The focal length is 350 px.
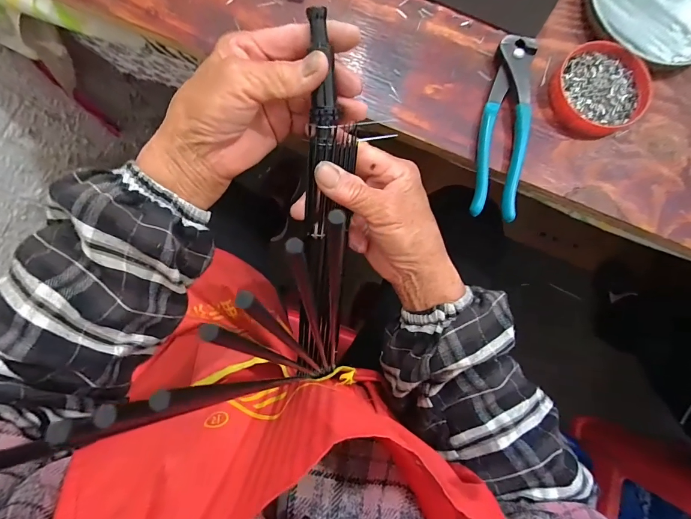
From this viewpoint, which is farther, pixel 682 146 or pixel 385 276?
pixel 682 146

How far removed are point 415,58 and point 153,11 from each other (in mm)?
245

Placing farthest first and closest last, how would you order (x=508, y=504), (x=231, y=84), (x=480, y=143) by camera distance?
(x=480, y=143), (x=508, y=504), (x=231, y=84)

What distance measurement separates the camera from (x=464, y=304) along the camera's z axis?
27.1 cm

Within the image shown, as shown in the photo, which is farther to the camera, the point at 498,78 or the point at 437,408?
the point at 498,78

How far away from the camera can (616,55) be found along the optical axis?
0.324 m

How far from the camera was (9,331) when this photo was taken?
197 mm

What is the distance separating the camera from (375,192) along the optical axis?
251mm

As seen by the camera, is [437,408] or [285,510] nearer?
[285,510]

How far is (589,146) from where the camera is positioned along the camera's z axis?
0.321 meters

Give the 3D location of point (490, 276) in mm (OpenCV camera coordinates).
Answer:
(197, 22, 478)

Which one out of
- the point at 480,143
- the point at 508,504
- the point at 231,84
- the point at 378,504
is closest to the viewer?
the point at 378,504

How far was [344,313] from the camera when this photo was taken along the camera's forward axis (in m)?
0.858

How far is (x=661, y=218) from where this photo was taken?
1.025 ft

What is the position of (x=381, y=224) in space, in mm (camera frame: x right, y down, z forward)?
(26, -25, 252)

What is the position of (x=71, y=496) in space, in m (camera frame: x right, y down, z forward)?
(-0.119, 0.103, 0.153)

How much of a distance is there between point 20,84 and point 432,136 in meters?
0.662

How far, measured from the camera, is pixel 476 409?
26.6cm

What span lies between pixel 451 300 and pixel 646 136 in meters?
0.249

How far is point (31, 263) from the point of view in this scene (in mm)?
214

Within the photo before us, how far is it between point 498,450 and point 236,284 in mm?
328

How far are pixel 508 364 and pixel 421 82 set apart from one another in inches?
10.05

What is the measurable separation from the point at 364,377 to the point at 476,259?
0.245 metres
